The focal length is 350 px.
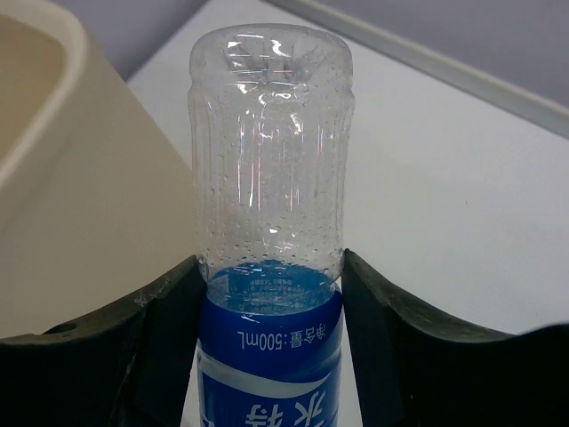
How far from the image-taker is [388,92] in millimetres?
458

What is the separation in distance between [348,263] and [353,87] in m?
0.395

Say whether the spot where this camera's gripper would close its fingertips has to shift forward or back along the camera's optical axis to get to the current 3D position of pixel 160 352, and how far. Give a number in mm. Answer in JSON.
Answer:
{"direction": "back", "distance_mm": 57}

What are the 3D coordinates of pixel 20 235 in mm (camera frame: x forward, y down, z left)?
(178, 10, 136)

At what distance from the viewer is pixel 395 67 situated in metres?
0.474

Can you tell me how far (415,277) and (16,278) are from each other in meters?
0.332

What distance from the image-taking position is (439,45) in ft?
1.487

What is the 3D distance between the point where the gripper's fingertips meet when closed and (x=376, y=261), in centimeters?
25.2

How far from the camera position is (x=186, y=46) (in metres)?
0.559

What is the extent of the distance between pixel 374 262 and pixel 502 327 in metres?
0.133

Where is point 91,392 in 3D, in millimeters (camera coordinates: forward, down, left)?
(61, 31, 34)

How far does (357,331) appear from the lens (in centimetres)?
11.3

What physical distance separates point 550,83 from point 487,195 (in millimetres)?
150

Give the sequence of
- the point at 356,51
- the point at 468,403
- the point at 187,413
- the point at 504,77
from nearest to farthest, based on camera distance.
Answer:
the point at 468,403, the point at 187,413, the point at 504,77, the point at 356,51

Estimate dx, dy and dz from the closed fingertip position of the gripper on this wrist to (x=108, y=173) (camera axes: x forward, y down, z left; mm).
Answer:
(72, -46, 107)

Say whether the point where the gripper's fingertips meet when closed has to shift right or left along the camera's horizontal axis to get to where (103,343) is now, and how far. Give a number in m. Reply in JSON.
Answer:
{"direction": "left", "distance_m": 0.029}

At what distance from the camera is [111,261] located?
9.87 inches

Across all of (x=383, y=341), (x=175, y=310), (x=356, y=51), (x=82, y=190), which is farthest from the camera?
(x=356, y=51)

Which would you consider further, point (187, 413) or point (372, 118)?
point (372, 118)

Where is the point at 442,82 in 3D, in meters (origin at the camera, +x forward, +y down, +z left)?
(0.452, -0.174, -0.203)

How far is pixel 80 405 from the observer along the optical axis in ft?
0.200

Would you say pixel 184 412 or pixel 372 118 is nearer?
pixel 184 412

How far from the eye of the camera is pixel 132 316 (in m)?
0.082

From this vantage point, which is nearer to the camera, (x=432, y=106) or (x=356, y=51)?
(x=432, y=106)

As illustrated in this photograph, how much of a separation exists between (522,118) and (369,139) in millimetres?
182

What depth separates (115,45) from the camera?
0.534 meters

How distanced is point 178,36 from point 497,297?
584mm
